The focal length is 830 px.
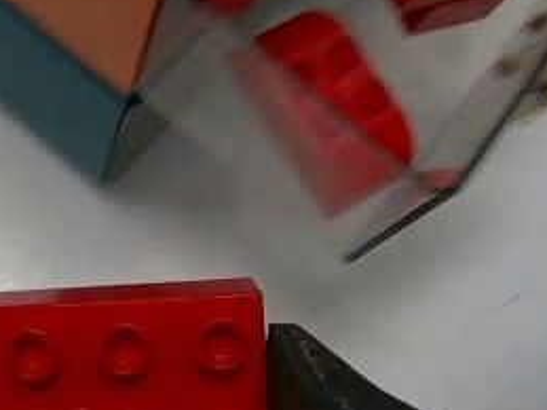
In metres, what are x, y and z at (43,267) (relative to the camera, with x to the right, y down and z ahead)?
(-0.091, 0.025, 0.320)

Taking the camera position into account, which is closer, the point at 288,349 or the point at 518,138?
the point at 288,349

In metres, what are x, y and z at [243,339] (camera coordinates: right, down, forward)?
(-0.005, 0.023, 0.141)

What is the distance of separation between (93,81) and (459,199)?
0.187 metres

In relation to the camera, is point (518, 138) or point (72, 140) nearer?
point (72, 140)

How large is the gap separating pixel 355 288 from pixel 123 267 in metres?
0.098

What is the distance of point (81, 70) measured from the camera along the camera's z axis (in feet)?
0.870

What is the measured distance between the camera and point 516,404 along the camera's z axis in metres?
0.360

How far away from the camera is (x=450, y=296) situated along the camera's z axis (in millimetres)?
368

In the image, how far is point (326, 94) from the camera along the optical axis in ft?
0.852

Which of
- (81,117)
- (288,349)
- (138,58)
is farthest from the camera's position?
(81,117)

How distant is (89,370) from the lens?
0.451 feet

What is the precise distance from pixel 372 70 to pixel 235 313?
142 millimetres

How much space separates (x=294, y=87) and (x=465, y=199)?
193 mm

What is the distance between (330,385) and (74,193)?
24.1cm

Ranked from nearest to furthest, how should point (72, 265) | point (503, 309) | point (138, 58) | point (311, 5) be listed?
point (138, 58) < point (72, 265) < point (503, 309) < point (311, 5)

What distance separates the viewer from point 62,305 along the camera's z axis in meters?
0.137

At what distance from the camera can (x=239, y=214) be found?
1.156 feet

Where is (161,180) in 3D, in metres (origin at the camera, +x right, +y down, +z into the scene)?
(-0.047, -0.010, 0.348)

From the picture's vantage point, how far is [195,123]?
0.828ft

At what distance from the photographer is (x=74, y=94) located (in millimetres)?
283

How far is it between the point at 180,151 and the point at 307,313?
86 millimetres

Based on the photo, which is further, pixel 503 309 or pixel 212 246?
pixel 503 309
